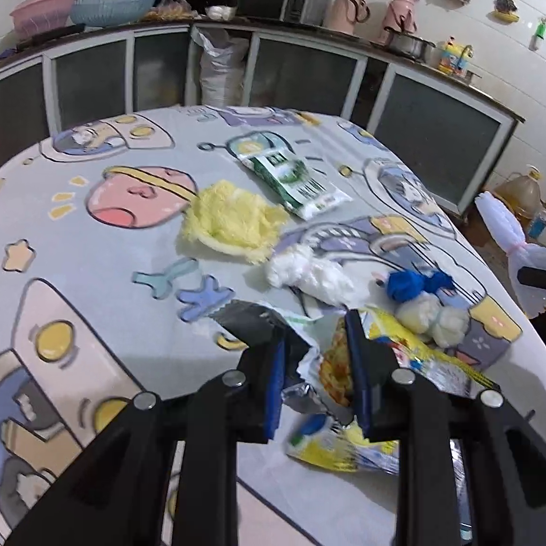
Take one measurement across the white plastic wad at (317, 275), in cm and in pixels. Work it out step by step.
Real size ≈ 4.1 cm
Opposite edges: (311, 297), (324, 257)
Size in pixels = √((324 - 311)² + (297 - 257)²) = 42 px
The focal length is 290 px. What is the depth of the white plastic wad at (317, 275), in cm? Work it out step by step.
Depth = focal length × real size / size in pixels = 290 × 4.1 / 42 = 28.3 cm
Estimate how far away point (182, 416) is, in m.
0.064
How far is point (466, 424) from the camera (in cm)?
6.1
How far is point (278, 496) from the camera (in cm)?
14.5
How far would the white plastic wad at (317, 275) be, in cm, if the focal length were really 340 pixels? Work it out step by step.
Depth = focal length × real size / size in pixels = 340 × 4.1 / 42 = 33.2 cm
